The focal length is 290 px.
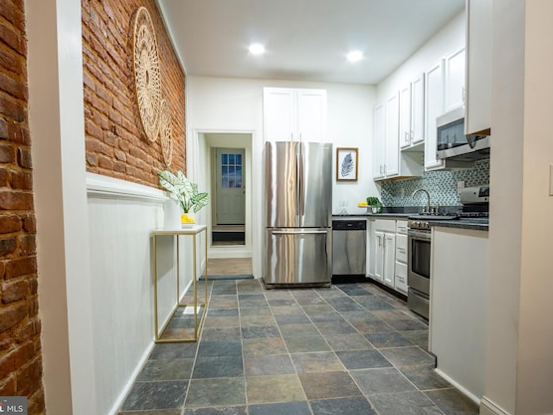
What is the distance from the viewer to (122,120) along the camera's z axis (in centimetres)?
160

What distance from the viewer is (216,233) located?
606cm

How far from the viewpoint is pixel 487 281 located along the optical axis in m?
1.35

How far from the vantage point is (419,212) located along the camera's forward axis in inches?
141

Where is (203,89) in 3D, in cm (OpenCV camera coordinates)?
(-101, -164, 398)

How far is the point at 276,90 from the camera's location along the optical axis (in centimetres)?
379

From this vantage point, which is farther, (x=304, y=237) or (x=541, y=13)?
(x=304, y=237)

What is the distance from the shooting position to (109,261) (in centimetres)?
137

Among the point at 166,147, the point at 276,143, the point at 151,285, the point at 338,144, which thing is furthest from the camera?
the point at 338,144

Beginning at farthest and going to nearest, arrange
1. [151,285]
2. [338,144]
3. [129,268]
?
1. [338,144]
2. [151,285]
3. [129,268]

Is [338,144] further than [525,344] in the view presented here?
Yes

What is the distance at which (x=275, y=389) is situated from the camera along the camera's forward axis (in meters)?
1.61

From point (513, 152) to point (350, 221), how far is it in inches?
106

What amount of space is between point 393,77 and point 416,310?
9.60 ft

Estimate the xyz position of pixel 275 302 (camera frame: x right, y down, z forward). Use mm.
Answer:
(-17, 1020, 3113)

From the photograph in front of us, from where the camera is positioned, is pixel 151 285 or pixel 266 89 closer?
pixel 151 285

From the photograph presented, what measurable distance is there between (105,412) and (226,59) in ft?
11.5

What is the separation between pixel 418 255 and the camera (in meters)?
2.67

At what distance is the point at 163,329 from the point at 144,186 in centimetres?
119

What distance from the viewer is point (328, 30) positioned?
2.92 meters

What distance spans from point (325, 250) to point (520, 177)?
2.62 m

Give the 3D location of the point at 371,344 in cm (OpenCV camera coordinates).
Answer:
(70, 101, 213)

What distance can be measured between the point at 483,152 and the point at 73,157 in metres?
2.76
